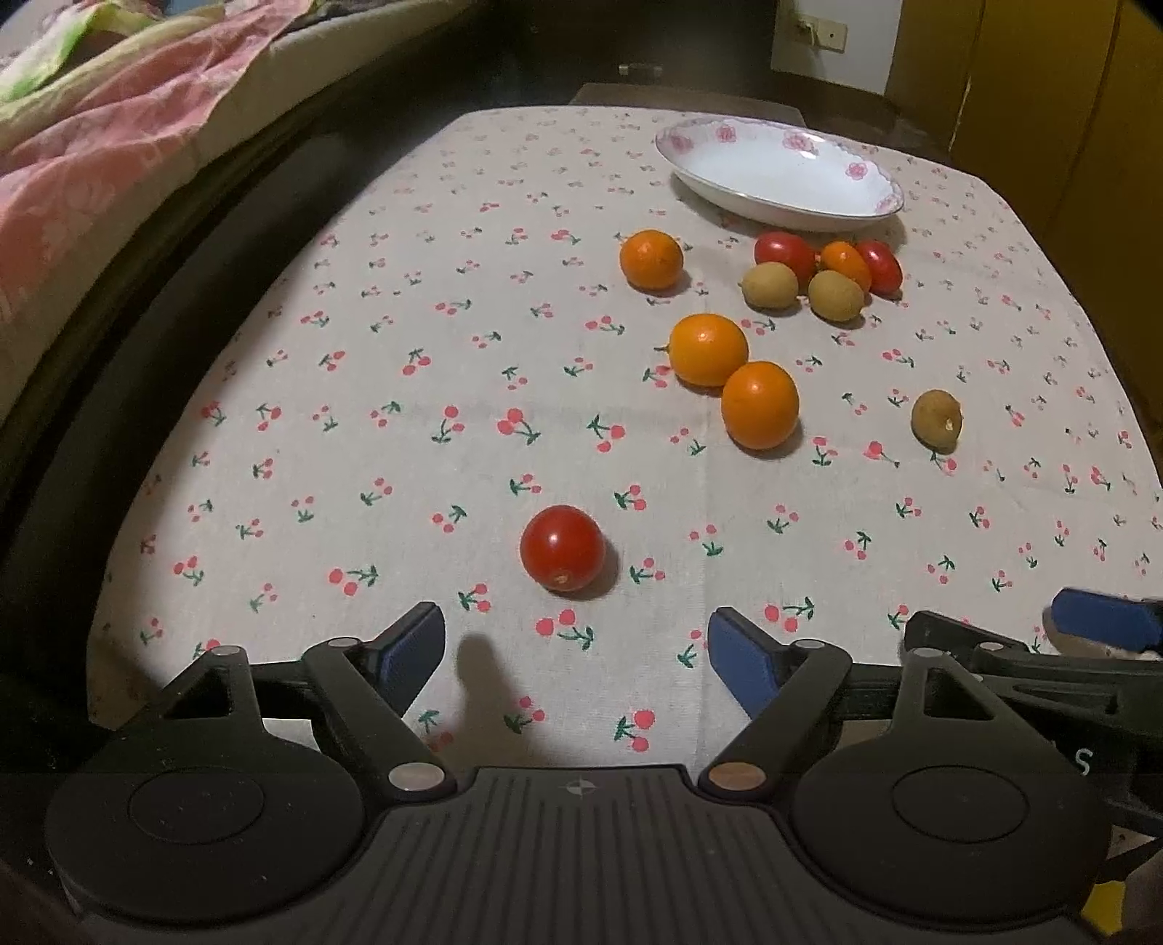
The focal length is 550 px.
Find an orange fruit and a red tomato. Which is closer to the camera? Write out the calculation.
Orange fruit: pixel (761, 398), depth ≈ 20.3 cm
Red tomato: pixel (563, 546), depth ≈ 17.6 cm
Depths: 17.6 < 20.3
Answer: red tomato
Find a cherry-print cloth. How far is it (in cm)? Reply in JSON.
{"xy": [454, 366], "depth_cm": 25.2}
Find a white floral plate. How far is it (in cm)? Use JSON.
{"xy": [769, 171], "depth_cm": 36.5}
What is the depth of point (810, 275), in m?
0.275
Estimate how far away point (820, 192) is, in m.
0.350
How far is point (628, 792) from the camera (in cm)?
5.9
